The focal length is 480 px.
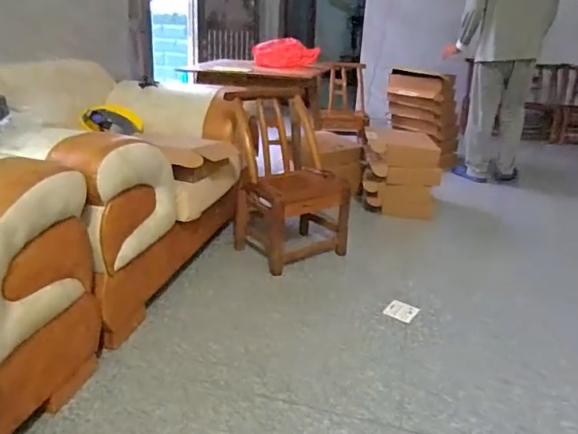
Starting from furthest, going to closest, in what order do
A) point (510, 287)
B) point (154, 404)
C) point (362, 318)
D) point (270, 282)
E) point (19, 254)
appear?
1. point (510, 287)
2. point (270, 282)
3. point (362, 318)
4. point (154, 404)
5. point (19, 254)

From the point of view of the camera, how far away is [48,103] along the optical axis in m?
1.633

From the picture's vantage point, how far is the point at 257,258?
186.2cm

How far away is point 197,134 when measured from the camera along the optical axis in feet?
6.918

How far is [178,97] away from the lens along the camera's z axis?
2097mm

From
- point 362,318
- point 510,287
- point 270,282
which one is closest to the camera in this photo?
point 362,318

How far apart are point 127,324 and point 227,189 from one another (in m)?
0.673

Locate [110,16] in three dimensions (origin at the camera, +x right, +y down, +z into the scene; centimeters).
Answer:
(-94.1, -105.7, 243.5)

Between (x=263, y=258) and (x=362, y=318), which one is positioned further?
(x=263, y=258)

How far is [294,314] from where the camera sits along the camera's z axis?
155.5 cm

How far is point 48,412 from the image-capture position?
3.764 feet

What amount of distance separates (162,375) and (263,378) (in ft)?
0.861

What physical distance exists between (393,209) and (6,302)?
6.006 ft

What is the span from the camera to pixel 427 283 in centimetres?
181.7

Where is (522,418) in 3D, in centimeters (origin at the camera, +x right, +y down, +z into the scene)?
(56.5, 48.4, 120.6)

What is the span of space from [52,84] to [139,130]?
378 millimetres

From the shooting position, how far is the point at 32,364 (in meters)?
1.042

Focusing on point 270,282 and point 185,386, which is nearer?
point 185,386

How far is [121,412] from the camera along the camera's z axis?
1.152 meters

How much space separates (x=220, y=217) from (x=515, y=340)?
1110mm

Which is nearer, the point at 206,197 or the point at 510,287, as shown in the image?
the point at 206,197

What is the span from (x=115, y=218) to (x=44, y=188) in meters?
0.317

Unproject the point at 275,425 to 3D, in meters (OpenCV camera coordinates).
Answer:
(-0.031, 0.480, 1.148)
